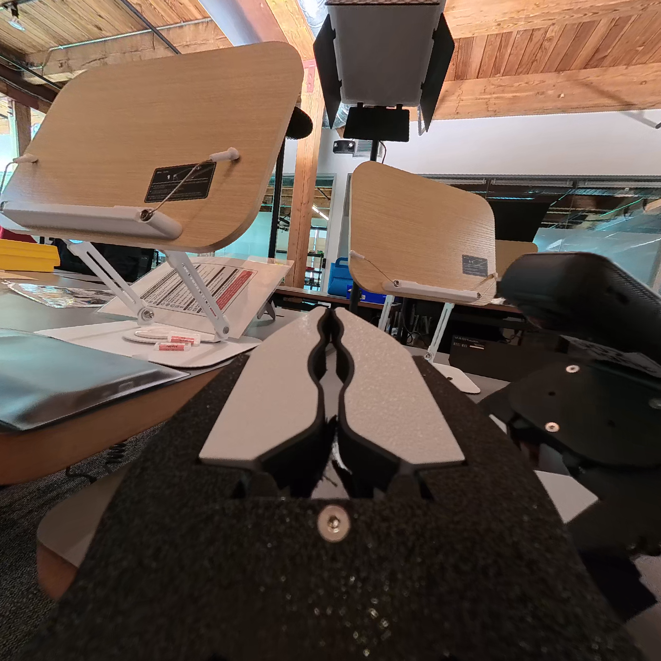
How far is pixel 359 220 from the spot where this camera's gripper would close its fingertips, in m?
0.38

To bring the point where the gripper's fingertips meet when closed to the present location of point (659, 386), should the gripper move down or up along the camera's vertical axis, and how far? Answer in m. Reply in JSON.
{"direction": "down", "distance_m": 0.036}

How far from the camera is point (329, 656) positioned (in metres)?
0.04

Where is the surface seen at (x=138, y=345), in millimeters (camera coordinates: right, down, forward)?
(-223, 18, 321)

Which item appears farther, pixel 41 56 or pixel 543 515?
pixel 41 56

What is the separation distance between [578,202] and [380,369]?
15.313 feet

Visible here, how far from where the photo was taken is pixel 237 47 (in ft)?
0.93

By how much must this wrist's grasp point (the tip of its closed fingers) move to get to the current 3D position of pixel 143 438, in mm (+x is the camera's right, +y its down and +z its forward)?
(-169, 107, 106)

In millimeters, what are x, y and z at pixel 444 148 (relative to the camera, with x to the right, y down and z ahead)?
(1464, -2345, 3568)

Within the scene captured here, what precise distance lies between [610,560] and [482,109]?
457.1cm

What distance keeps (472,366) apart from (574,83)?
4.31 metres

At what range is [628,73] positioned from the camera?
2.88m

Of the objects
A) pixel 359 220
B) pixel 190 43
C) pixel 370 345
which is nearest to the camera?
pixel 370 345

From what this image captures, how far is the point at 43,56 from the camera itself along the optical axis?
12.486ft

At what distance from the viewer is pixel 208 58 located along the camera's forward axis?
0.951 ft

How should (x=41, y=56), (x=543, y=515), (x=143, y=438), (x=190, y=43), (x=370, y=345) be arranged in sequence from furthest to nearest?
(x=41, y=56) → (x=190, y=43) → (x=143, y=438) → (x=370, y=345) → (x=543, y=515)

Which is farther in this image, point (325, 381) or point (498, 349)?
point (498, 349)

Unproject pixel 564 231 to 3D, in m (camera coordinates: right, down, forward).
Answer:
(2.843, -1.203, 3.370)

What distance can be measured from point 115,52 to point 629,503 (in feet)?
18.36

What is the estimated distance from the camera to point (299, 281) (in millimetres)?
3083

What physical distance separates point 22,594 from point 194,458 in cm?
122.2

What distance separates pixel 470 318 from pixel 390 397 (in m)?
1.90

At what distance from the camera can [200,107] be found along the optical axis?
27.3cm

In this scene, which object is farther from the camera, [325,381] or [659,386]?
[325,381]

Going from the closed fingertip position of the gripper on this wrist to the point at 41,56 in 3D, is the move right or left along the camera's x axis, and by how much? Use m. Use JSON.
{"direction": "left", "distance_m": 3.972}

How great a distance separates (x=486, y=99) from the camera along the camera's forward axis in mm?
3305

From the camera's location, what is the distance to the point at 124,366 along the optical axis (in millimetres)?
225
